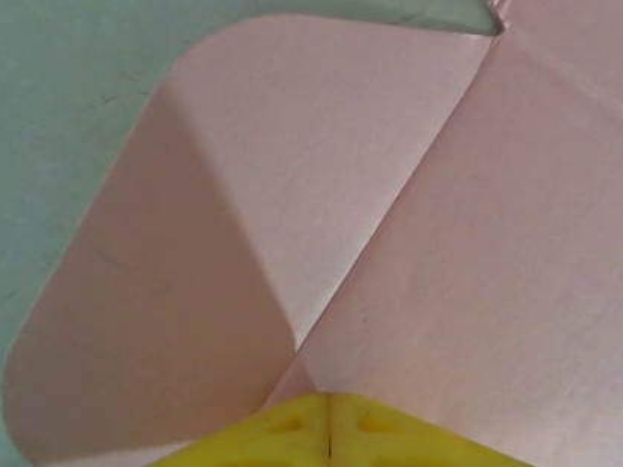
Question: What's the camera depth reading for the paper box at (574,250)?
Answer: roughly 3.6 in

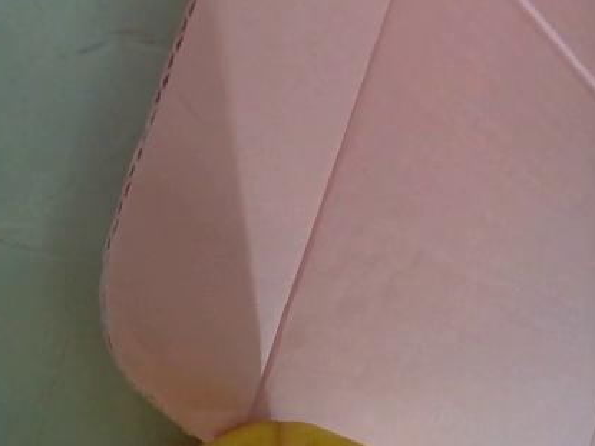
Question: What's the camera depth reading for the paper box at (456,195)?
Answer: roughly 4.6 in

